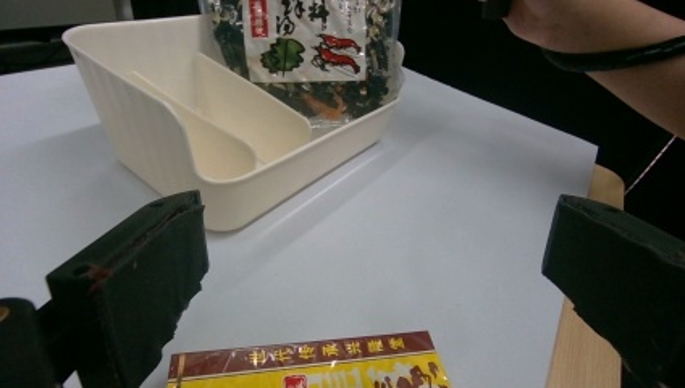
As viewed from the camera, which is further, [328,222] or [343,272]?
[328,222]

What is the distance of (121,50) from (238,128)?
0.094 m

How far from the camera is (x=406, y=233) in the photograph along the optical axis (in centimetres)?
26.4

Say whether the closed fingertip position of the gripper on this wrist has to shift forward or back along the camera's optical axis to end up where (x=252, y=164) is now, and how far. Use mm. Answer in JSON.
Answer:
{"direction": "forward", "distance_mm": 97}

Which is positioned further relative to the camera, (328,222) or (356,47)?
(356,47)

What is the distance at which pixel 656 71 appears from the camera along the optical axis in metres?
0.258

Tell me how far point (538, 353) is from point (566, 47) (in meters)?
0.242

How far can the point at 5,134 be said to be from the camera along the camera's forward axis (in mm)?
266

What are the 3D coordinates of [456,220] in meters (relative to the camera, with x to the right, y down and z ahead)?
(0.093, 0.021, 0.286)

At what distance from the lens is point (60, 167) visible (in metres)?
0.251

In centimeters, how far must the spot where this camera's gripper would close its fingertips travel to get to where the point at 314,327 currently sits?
10.5

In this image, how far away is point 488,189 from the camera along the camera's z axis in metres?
0.329

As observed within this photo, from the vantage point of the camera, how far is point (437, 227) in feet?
0.903

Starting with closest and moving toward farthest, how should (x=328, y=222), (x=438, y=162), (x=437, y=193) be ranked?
1. (x=328, y=222)
2. (x=437, y=193)
3. (x=438, y=162)

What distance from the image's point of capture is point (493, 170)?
0.359 m

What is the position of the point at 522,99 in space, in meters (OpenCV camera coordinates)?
(0.296, -0.156, 0.574)

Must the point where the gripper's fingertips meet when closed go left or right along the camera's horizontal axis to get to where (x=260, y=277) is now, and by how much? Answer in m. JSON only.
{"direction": "left", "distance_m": 0.059}

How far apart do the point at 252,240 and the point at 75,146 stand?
16.8cm

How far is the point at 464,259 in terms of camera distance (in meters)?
0.254

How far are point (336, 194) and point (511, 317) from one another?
150 millimetres

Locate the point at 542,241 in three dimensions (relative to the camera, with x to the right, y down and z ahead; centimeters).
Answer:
(16.3, 3.9, 28.6)

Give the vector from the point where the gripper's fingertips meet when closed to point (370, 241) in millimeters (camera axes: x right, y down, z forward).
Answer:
(10, 26, 137)

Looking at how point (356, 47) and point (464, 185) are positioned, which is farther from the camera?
point (464, 185)

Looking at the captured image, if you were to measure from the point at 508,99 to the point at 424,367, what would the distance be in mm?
544

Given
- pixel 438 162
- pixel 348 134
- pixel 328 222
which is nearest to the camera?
pixel 328 222

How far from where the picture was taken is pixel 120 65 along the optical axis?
0.242 metres

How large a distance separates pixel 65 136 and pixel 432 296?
0.305m
